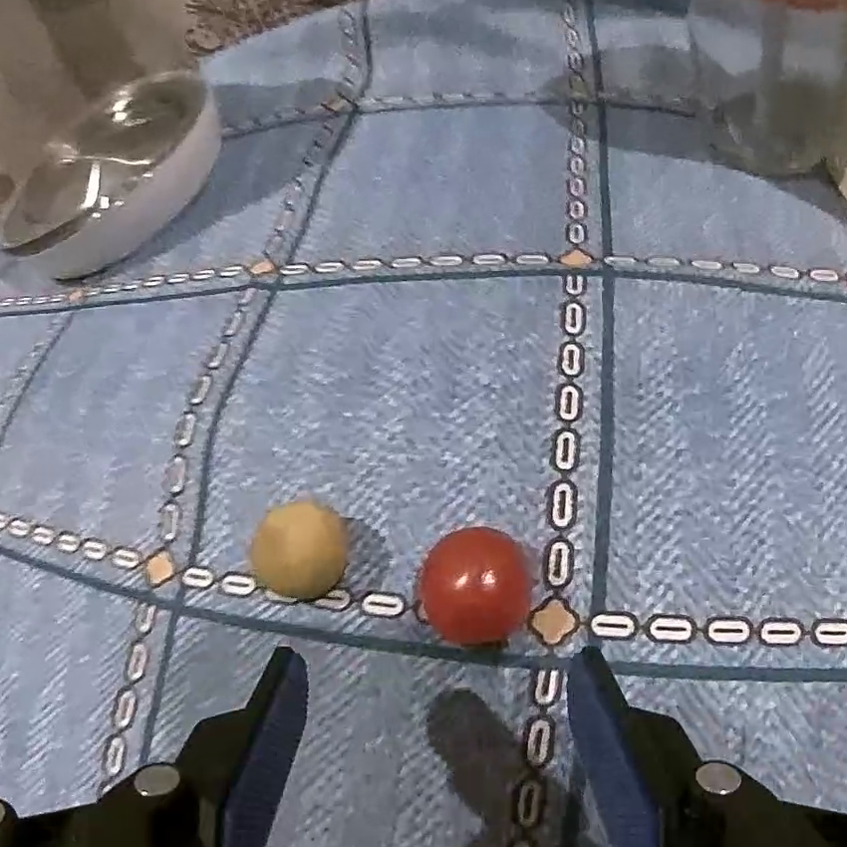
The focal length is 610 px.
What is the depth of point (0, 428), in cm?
23.5
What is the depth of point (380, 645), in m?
0.166
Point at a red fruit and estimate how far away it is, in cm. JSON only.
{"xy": [474, 586], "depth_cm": 14.5}
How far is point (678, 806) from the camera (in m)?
0.071
